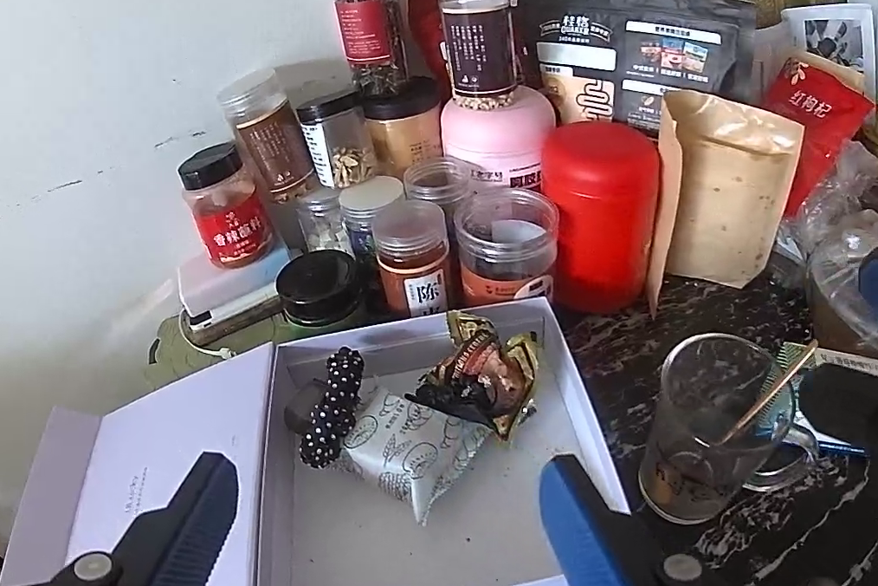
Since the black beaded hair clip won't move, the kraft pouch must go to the left in the image to meet it.
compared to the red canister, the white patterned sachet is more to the left in this shot.
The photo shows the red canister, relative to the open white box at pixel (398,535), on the right.
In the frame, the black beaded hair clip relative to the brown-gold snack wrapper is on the left.
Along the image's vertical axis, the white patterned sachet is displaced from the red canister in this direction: down.
